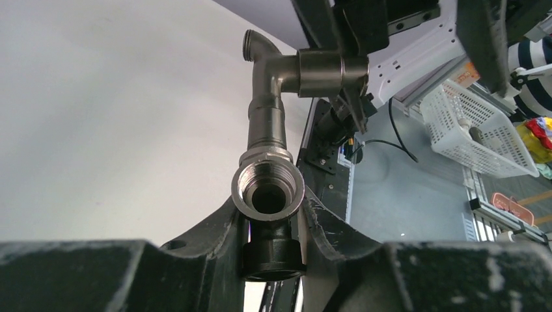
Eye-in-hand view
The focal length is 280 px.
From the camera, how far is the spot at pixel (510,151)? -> 34.3 in
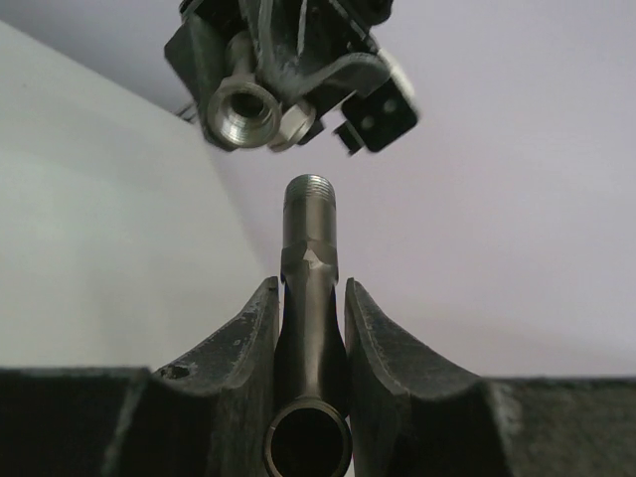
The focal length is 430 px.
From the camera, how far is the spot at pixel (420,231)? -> 29.7 in
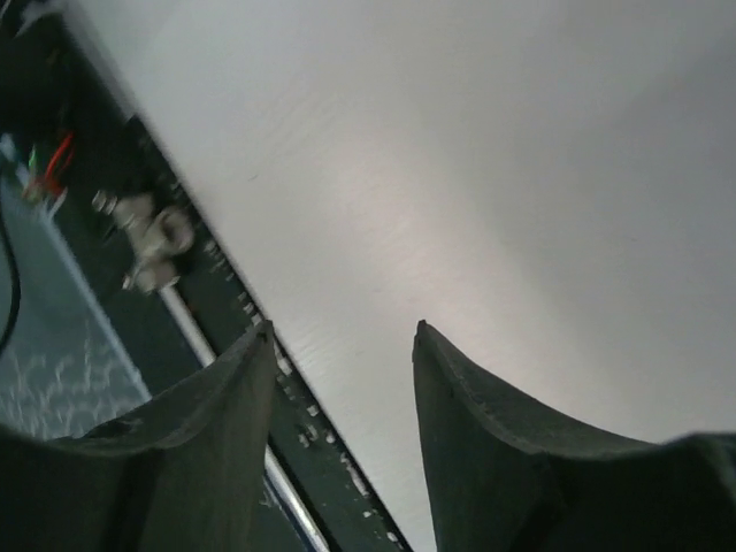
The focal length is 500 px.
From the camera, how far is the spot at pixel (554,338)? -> 8.4 in
